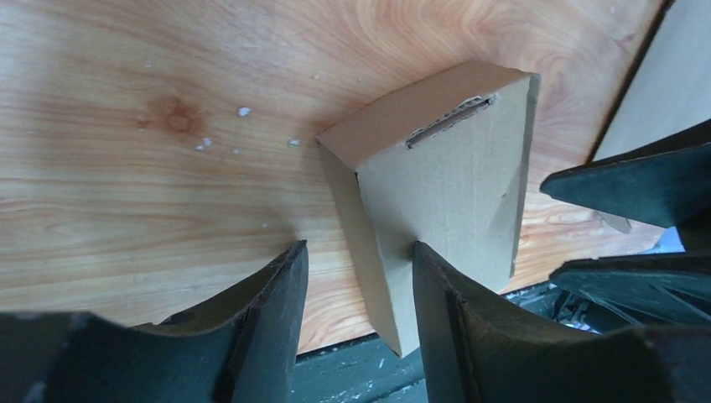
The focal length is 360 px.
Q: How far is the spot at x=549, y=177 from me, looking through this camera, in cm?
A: 19 cm
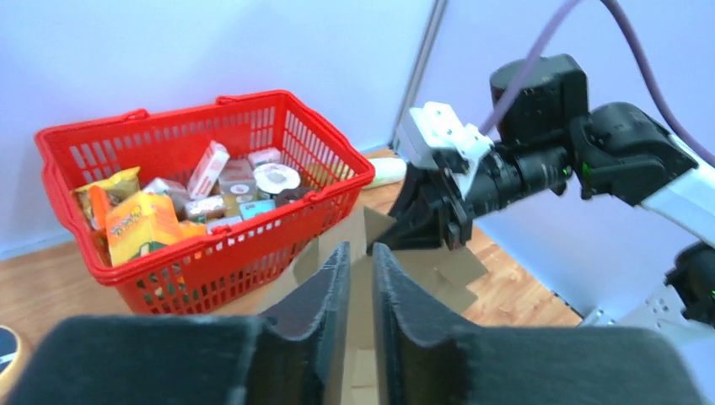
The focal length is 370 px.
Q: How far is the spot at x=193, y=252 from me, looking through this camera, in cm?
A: 47 cm
